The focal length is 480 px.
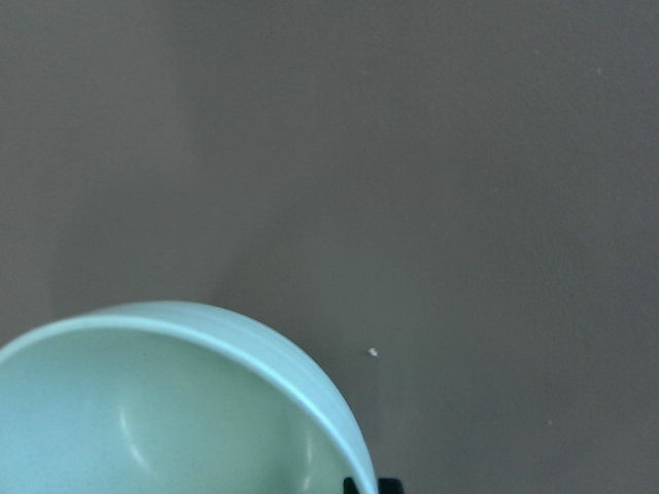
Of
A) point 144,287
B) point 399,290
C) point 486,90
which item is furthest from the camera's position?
point 144,287

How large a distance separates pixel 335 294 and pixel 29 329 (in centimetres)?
15.6

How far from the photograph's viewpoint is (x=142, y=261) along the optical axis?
0.640 feet

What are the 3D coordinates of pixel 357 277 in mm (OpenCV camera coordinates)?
(9, 11, 167)

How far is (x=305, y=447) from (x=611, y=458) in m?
0.10

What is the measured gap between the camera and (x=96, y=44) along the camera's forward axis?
0.599 ft

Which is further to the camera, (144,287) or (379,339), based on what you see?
(144,287)

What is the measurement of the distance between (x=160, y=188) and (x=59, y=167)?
0.05 meters

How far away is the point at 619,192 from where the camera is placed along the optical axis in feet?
0.45

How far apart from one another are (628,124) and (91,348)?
0.18m

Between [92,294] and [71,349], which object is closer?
[71,349]

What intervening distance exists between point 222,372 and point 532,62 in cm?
14.2

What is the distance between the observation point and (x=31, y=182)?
0.677 feet

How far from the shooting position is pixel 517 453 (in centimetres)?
16.2

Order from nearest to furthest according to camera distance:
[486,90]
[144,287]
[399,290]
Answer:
[486,90]
[399,290]
[144,287]

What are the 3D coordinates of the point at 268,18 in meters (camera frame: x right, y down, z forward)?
(-0.021, -0.076, 0.159)

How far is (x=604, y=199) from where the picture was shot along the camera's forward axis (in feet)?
0.45

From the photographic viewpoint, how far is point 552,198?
0.14m

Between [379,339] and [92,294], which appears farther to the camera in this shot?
[92,294]

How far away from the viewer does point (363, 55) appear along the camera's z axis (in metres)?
0.15

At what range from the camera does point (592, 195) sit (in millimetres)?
139

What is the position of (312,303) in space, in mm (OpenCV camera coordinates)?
(-7, 21, 174)

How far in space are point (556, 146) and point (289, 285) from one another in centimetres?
9.9
